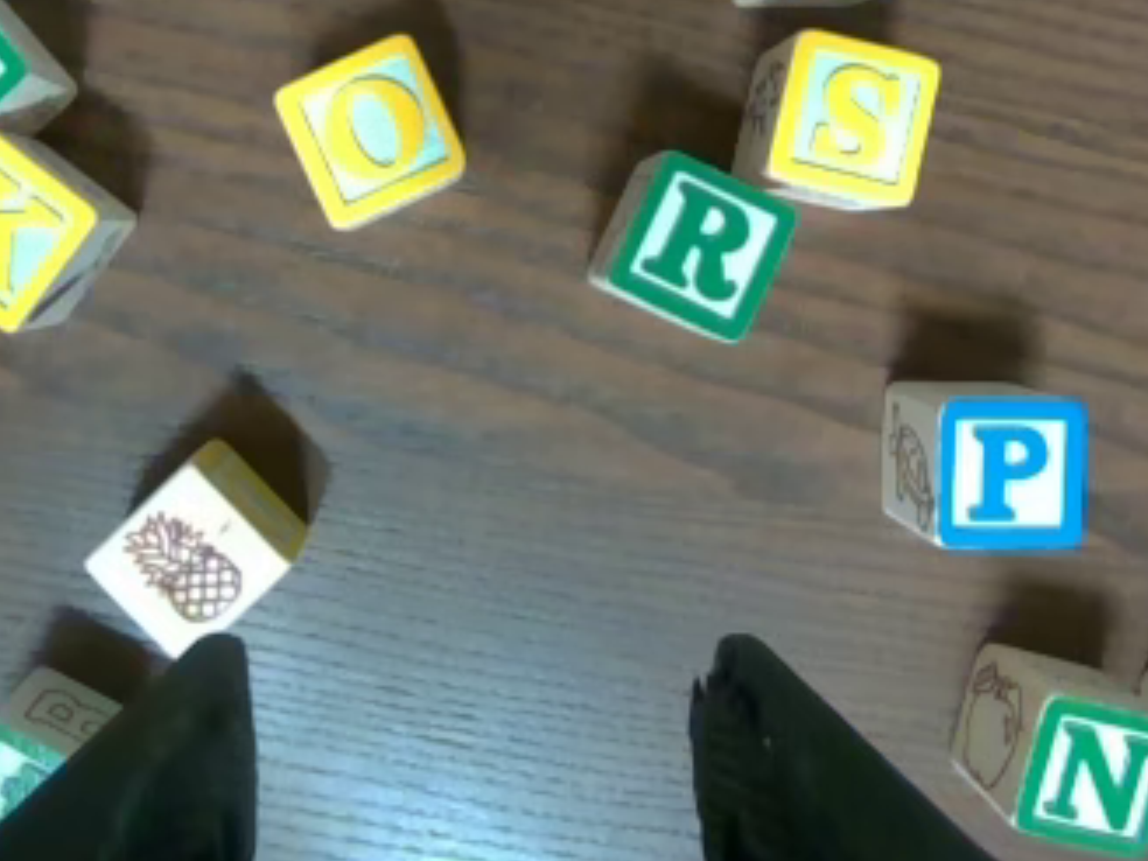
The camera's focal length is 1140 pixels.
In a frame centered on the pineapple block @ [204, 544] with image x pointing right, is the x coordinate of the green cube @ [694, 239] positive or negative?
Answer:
Positive.
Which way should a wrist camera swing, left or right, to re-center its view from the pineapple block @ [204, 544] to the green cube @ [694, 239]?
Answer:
Right.
